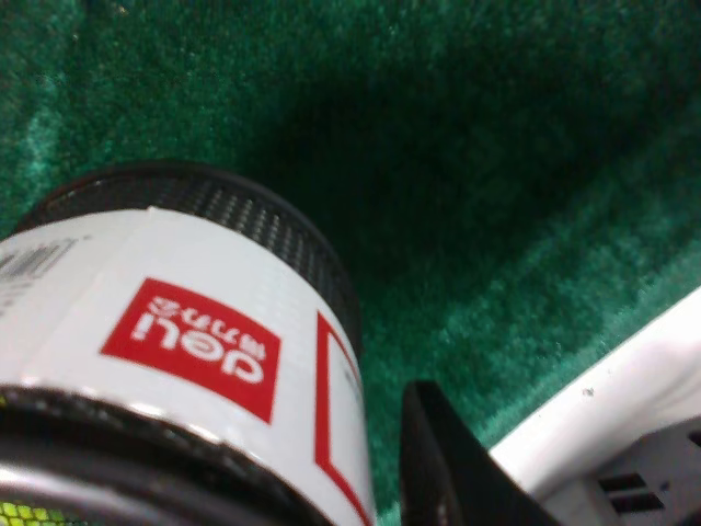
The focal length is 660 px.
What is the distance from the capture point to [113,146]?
8.94 inches

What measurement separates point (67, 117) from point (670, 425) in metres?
0.417

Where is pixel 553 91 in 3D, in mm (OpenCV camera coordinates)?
(71, -59, 234)

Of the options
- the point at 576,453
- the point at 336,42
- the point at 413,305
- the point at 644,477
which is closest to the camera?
the point at 336,42

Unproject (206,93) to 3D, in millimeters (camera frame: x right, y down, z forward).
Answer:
(-48, -56, 225)

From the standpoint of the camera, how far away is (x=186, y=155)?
23.0 centimetres

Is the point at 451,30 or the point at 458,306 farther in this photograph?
the point at 458,306

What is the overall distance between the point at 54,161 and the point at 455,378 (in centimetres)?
16.8

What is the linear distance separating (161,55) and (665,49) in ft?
0.562

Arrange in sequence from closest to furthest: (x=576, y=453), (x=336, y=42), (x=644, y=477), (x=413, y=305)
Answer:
(x=336, y=42), (x=413, y=305), (x=644, y=477), (x=576, y=453)

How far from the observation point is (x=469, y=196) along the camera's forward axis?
0.243 metres

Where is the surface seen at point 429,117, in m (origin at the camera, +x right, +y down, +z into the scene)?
(0.028, -0.049, 0.233)

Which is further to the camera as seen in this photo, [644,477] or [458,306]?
[644,477]

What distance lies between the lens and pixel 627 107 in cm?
23.8

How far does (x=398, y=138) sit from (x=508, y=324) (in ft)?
0.280

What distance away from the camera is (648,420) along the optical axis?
0.457m

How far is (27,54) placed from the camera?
0.714 ft

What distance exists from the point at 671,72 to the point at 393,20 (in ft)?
0.327

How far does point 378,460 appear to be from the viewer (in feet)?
0.904

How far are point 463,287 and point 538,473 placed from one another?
0.266m

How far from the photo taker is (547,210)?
0.247 metres

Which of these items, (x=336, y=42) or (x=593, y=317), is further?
(x=593, y=317)

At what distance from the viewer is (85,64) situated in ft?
0.719
